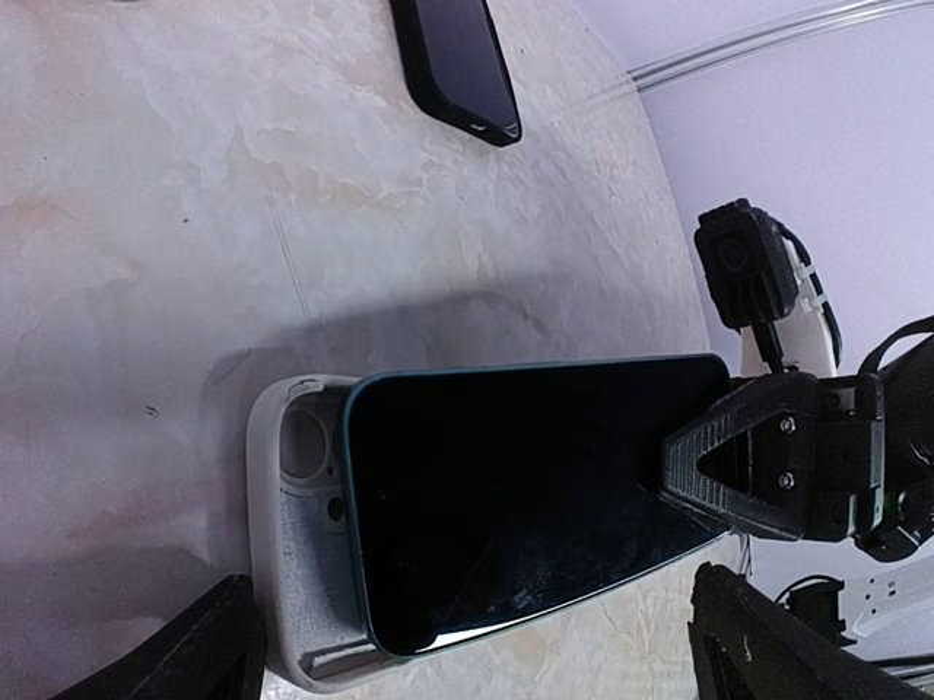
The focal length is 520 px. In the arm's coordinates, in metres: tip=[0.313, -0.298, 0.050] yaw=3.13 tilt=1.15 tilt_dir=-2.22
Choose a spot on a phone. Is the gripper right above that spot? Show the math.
Phone: at (501, 503)
Going straight down, the gripper lands at: (392, 597)
Error right in the picture ~ 0.024 m
Error up in the picture ~ 0.022 m
Picture right, in the arm's axes = (cos(yaw), sin(yaw)) = (cos(3.13), sin(3.13)) = (-1.000, 0.012)
Picture up, in the arm's axes = (-sin(yaw), cos(yaw)) = (-0.012, -1.000)
Move = error right * picture right + error up * picture up = 0.024 * (-1.000, 0.012) + 0.022 * (-0.012, -1.000) = (-0.024, -0.022) m
Target = tip + move = (0.313, -0.298) + (-0.024, -0.022) = (0.289, -0.320) m
Length of the move = sqrt((-0.024)**2 + (-0.022)**2) = 0.033 m
Lined up (within 0.02 m)? 0.033 >= 0.02, so no
